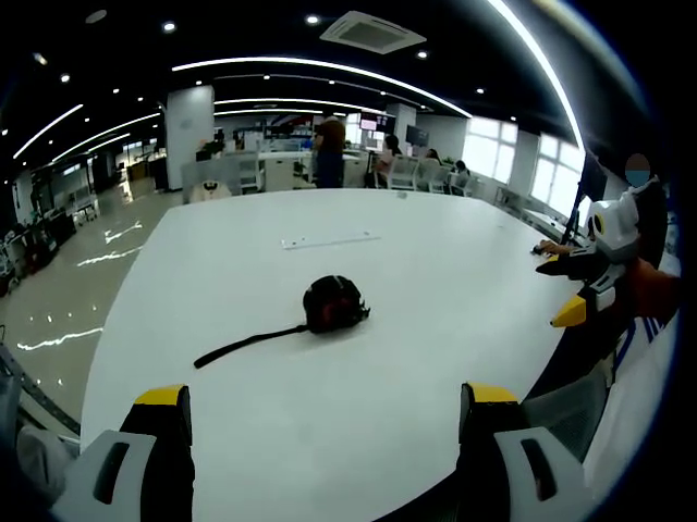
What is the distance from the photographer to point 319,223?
0.740m

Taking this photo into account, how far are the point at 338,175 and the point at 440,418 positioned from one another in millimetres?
3113

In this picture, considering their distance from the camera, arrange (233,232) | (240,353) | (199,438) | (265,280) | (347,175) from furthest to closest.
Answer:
(347,175)
(233,232)
(265,280)
(240,353)
(199,438)

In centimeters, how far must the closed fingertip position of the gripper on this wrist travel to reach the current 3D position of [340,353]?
22.0

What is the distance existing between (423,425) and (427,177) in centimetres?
377.1

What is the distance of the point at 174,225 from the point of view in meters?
0.687

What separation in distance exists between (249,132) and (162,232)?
5514 mm

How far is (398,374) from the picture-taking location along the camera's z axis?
0.300 meters

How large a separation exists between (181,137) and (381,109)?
584.7 cm

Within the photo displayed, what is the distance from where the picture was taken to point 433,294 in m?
0.466

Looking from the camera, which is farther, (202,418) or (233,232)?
(233,232)

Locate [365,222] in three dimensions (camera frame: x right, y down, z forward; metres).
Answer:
(0.113, -0.185, 0.779)

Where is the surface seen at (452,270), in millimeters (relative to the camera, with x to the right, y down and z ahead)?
(321, -15, 560)

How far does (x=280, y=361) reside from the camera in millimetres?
307

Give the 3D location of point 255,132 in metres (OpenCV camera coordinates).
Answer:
(-2.001, -3.738, 4.932)

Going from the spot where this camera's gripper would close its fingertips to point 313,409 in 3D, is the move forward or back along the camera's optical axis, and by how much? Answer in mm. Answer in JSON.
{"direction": "forward", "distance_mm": 136}

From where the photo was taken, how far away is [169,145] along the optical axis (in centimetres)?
365.6

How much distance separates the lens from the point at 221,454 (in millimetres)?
183

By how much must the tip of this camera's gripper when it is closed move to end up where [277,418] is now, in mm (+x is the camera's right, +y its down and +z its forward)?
(-70, 113, 120)

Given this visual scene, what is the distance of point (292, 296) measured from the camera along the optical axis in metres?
0.427

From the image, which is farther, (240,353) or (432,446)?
(240,353)

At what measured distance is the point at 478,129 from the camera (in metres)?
4.052

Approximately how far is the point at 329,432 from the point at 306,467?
53mm

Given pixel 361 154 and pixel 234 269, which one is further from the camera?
pixel 361 154

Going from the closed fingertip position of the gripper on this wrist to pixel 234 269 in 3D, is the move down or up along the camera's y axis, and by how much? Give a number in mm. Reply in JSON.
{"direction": "up", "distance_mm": 74}

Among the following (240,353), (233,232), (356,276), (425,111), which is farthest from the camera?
(425,111)

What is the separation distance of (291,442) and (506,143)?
6.050 metres
